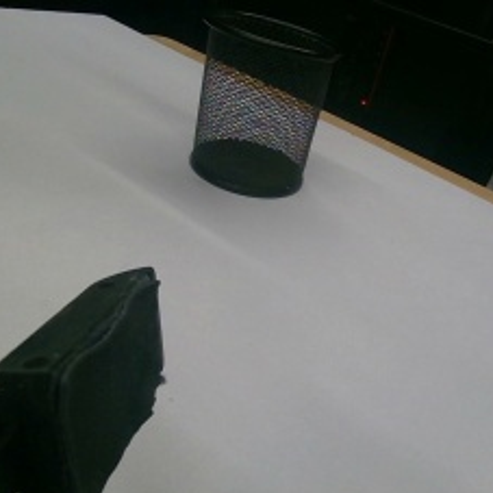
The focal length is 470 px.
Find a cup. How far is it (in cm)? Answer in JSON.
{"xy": [259, 109], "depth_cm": 28.8}
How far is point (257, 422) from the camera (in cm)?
17.4
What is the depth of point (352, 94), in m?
1.92
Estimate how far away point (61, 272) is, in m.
0.21
